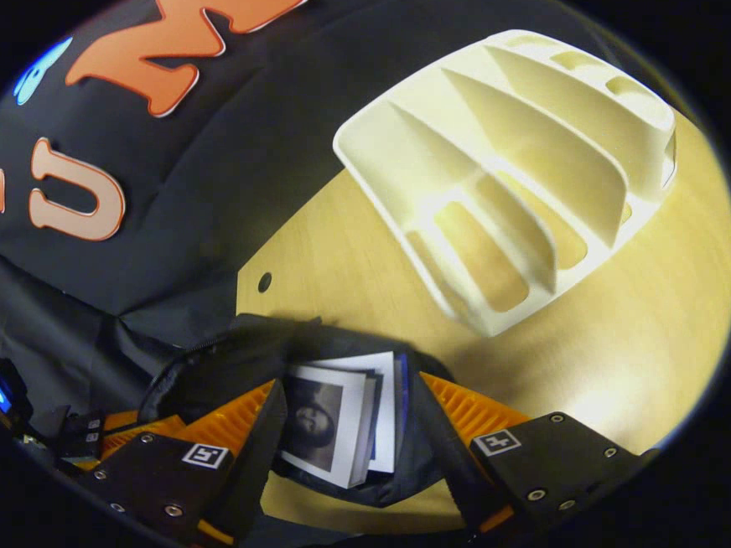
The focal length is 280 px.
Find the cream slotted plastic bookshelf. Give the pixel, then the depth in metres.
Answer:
(518, 170), 0.294 metres

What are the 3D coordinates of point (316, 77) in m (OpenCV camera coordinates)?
(-0.070, -0.378, 0.335)

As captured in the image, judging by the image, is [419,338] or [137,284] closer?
[419,338]

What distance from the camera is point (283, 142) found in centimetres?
43.8

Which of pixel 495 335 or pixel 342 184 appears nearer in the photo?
pixel 495 335

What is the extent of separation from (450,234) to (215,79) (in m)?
0.45

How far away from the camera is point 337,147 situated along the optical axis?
24.0 cm

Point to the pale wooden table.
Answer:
(635, 338)

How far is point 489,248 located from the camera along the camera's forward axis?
0.29 meters

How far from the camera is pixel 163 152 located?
1.095ft

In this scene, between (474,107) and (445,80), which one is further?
(474,107)

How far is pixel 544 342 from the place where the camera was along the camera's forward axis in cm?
21.6

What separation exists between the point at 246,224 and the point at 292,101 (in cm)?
34.3

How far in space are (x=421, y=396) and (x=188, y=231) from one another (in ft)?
2.04

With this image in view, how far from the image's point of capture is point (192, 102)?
0.923 ft

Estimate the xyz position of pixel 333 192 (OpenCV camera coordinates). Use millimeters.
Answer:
(-67, -200, 554)

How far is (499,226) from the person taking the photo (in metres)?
0.29

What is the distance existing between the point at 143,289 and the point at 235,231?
1.318 ft

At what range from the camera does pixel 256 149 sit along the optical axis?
42.6 cm
